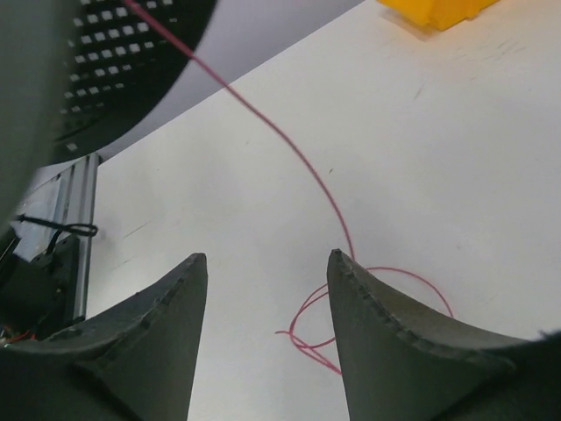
Input: What depth would a depth sensor at the camera report for the point at (x=229, y=47)?
Output: 594 mm.
Input: Which is at less depth: the point at (x=560, y=17) or the point at (x=320, y=46)?
Output: The point at (x=560, y=17).
Input: Compute the depth of the point at (x=181, y=146) in camera coordinates.
Output: 503 mm.
Input: I'd like the distance from the camera to the point at (x=248, y=122).
Output: 470 mm.
Input: need distance the point at (x=320, y=46) to the point at (x=236, y=89)
Output: 131 mm.
Input: How far off is the point at (x=104, y=134) from whoever took this picture?
Output: 116 mm.
